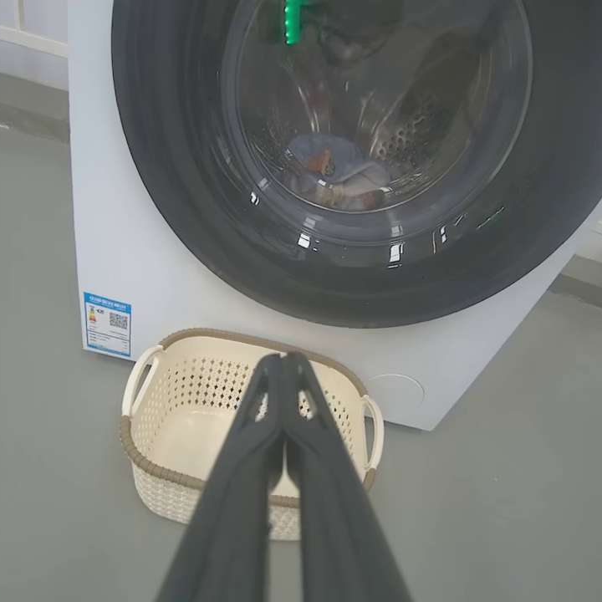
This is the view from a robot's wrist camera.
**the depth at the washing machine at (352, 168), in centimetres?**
51.4

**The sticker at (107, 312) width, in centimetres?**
6.5

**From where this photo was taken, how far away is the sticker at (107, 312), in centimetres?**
55.8

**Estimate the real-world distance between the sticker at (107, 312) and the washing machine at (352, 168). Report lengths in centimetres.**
38.1

